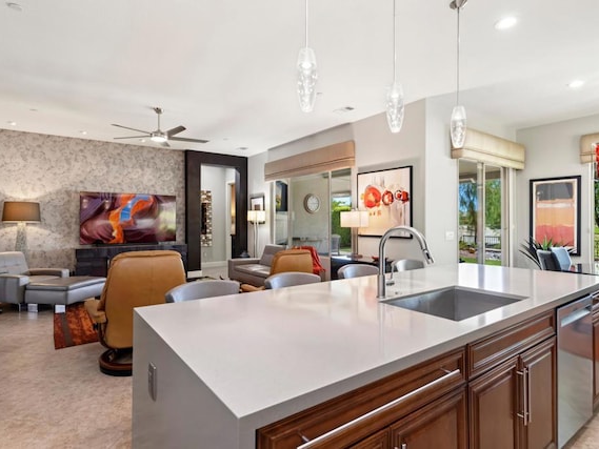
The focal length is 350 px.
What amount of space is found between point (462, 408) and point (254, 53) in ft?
10.7

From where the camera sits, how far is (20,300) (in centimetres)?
474

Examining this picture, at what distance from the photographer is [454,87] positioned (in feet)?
13.5

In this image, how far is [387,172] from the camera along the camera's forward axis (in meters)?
5.05

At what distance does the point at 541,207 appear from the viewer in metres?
5.68

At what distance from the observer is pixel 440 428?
45.7 inches

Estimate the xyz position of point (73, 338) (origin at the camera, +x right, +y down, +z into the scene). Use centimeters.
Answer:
(-246, 124, 380)

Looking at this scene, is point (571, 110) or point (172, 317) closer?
point (172, 317)

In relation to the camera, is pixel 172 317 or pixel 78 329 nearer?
pixel 172 317

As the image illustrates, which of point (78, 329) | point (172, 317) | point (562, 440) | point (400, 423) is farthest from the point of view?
point (78, 329)

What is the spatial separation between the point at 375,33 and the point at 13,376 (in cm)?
413

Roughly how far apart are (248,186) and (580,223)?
6.68 m

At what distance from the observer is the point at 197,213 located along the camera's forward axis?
8.12 meters

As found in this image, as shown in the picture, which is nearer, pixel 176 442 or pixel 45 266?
pixel 176 442

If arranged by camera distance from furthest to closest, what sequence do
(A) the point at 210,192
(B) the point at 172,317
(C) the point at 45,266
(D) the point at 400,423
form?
(A) the point at 210,192, (C) the point at 45,266, (B) the point at 172,317, (D) the point at 400,423

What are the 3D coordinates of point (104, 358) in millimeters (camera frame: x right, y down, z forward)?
(-1721, 1180, 3089)

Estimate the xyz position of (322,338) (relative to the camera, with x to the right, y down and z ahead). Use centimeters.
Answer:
(8, 39, 119)

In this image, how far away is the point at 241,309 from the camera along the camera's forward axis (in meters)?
1.60

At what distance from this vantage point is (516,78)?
3879mm

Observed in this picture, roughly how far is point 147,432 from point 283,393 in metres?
0.89

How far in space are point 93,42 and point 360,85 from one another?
9.02ft

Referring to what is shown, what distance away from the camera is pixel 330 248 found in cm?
625

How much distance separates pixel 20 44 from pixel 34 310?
11.7 ft
